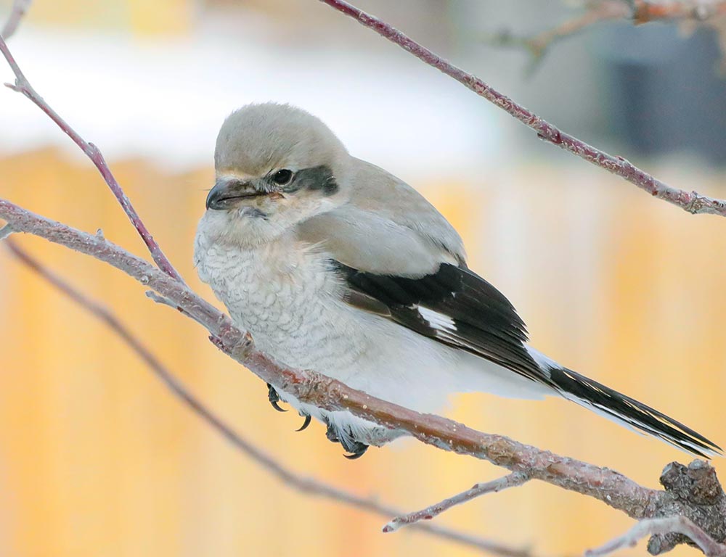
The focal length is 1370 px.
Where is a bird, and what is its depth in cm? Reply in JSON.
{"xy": [368, 283], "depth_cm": 50.4}
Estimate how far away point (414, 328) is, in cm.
50.7
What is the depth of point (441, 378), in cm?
51.7
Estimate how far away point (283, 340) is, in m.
0.488
